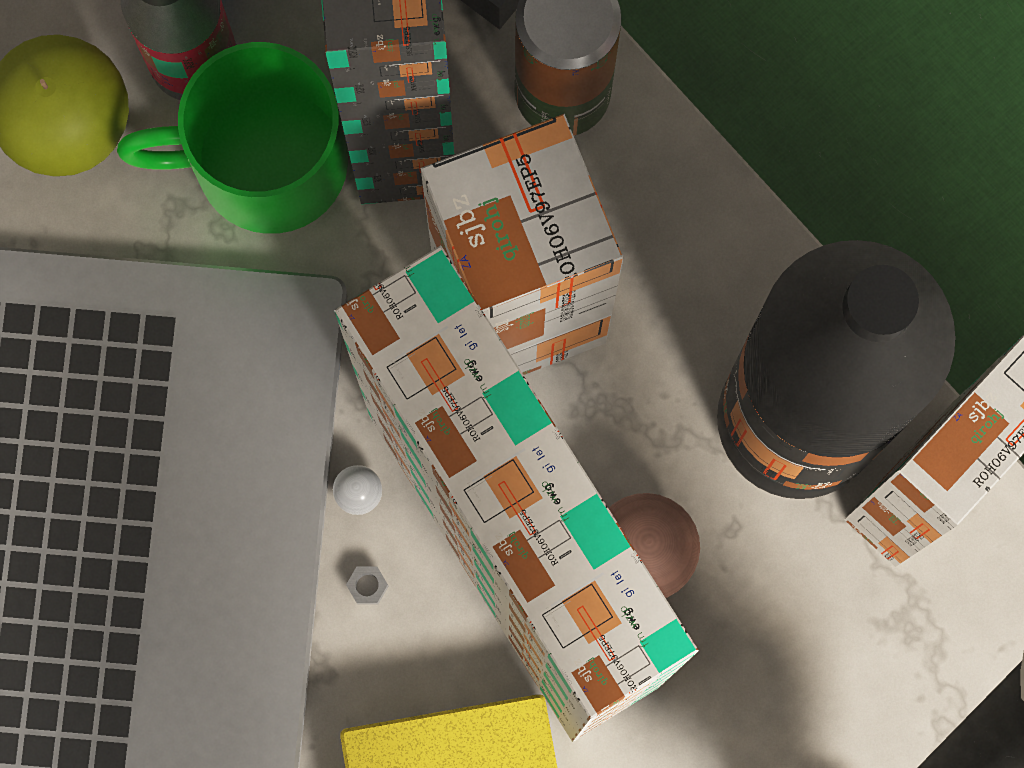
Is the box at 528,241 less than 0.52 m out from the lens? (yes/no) no
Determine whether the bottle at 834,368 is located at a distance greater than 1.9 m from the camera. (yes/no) no
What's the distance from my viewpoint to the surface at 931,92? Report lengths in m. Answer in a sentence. The surface at 931,92 lies at roughly 2.03 m from the camera.
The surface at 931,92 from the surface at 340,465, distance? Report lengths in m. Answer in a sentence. Measured in 3D, the distance from the surface at 931,92 to the surface at 340,465 is 0.85 m.
